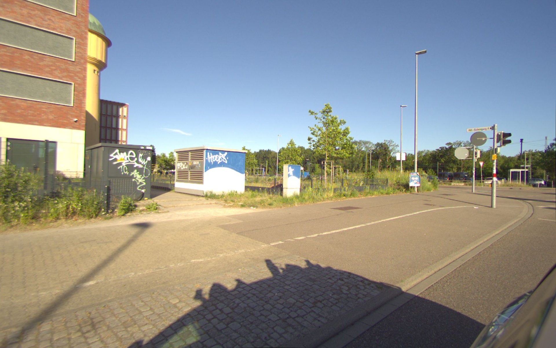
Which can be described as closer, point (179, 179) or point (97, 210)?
point (97, 210)

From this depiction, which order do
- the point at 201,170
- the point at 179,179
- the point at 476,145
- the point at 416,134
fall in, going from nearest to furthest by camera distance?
1. the point at 201,170
2. the point at 179,179
3. the point at 416,134
4. the point at 476,145

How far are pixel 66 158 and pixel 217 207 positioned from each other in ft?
51.8

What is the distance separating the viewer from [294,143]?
120 feet

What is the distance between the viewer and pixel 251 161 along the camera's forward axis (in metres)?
43.9

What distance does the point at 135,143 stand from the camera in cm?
963

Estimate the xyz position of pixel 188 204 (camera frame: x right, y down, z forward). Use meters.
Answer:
(-2.98, 1.12, 10.05)

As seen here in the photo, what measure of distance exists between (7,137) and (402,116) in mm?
34077

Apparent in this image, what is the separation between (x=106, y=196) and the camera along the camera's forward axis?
783 cm

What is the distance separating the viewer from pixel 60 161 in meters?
19.4

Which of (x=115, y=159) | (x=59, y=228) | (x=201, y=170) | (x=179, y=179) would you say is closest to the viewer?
(x=59, y=228)

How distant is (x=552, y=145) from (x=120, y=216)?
5511 centimetres

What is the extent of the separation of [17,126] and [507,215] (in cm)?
2551

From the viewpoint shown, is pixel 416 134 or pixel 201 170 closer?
pixel 201 170

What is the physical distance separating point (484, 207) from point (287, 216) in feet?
27.7

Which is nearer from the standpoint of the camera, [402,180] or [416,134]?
[416,134]

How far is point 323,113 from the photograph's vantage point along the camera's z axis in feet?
62.3

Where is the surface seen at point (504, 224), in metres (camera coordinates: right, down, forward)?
(6.55, 1.46, 8.18)

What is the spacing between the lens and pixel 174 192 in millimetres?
12756

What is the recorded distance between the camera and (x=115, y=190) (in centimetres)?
933

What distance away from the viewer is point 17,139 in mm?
18009

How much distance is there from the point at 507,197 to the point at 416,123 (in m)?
6.23

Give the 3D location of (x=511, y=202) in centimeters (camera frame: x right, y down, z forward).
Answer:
(1098, 142, 1329)
